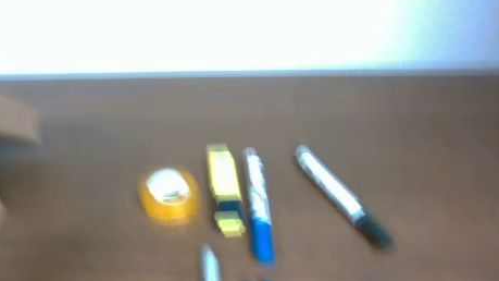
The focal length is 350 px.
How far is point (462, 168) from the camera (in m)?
0.385
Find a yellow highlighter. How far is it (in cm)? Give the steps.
Pixel: (229, 218)
Edge pixels: (212, 192), (239, 188)
Size in pixels = √((239 - 212)² + (192 - 188)²) = 27 px
True size ≈ 2.6 cm
Distance from the camera = focal length · true size / size in pixels = 350 · 2.6 / 27 = 33.7 cm
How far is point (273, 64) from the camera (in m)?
0.593
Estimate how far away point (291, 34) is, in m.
0.561
